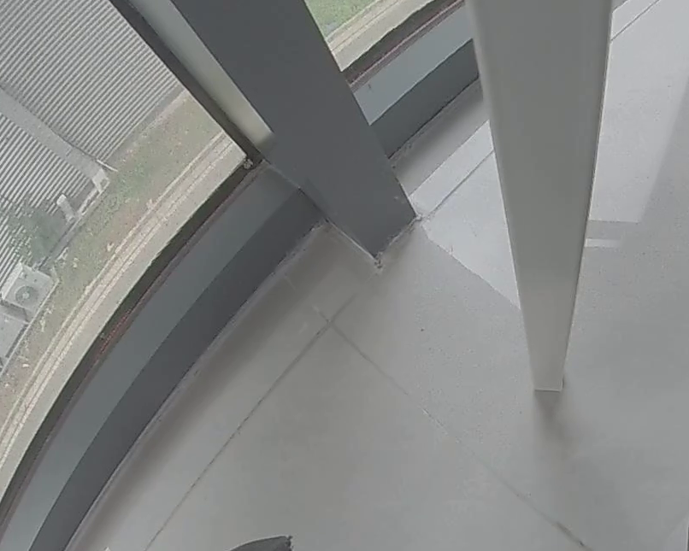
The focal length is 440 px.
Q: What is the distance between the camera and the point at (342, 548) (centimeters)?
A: around 36.2 cm
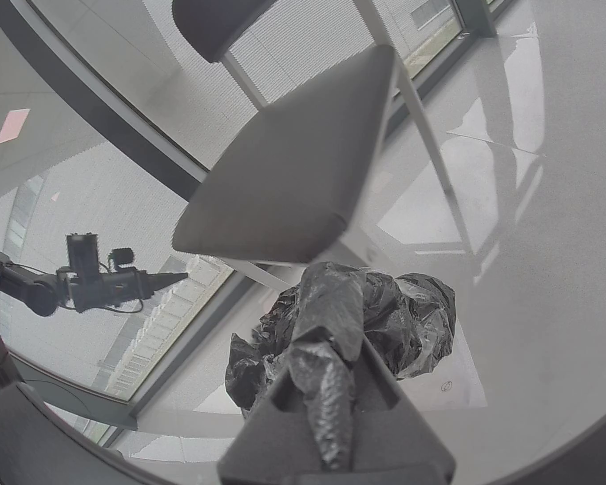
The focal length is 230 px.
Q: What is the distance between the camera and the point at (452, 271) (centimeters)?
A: around 45.3 cm
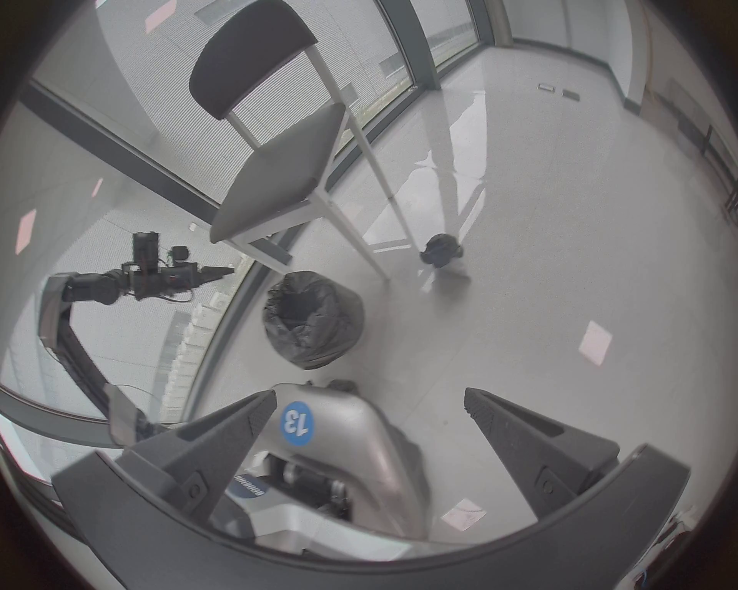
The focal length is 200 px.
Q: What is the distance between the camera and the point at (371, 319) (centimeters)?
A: around 64.8 cm
